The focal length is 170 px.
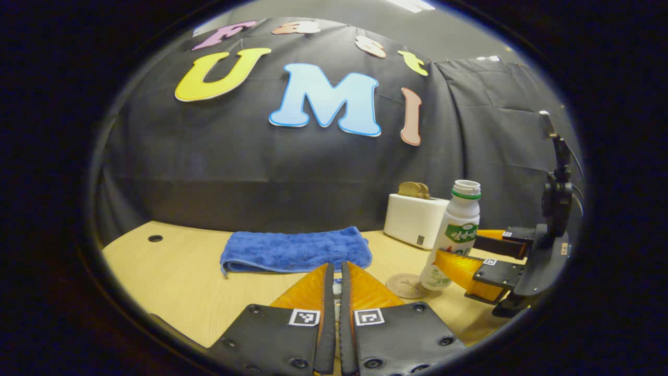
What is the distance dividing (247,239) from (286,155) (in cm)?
31.1

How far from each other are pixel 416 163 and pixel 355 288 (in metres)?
0.74

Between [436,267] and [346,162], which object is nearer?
[436,267]

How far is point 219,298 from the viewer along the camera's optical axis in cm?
17.0

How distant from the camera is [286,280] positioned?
285 millimetres

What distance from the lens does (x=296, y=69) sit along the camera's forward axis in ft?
1.55

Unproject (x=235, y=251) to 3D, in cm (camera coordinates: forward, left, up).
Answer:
(30.1, 22.7, -15.0)

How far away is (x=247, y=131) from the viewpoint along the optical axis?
452 mm

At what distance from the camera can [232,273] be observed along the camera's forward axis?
0.26 metres

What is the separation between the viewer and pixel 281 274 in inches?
11.89

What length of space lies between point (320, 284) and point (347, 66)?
32.26 inches

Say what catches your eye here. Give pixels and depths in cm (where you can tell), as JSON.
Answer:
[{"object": "towel", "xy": [295, 250], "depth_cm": 37.3}, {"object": "toaster", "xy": [415, 219], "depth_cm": 49.4}, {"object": "round coaster", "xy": [404, 285], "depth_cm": 26.7}, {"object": "bench", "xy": [172, 282]}, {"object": "bottle", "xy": [453, 235], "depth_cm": 18.0}]

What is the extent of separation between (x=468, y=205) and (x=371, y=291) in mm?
178

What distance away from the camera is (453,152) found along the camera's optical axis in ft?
2.15

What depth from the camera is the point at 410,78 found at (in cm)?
63.2

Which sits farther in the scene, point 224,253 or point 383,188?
point 383,188

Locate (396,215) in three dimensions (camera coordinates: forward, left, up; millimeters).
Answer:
(580, -212, -98)

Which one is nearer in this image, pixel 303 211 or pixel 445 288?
pixel 445 288
